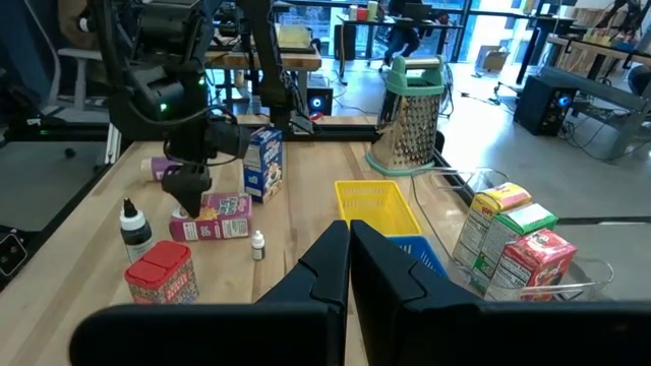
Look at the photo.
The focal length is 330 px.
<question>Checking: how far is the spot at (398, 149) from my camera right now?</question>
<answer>Its depth is about 0.72 m.</answer>
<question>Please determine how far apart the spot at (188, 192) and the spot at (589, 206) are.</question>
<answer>~2.65 m</answer>
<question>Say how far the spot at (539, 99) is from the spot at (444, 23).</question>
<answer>approx 1.55 m</answer>
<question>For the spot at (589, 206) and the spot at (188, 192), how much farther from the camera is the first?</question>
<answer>That's about 1.78 m.</answer>
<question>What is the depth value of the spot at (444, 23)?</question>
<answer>Roughly 3.93 m from the viewpoint.</answer>
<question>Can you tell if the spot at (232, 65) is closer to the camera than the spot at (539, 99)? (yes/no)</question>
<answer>yes</answer>
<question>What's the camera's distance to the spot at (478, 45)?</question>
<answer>The spot at (478, 45) sits about 4.57 m away.</answer>
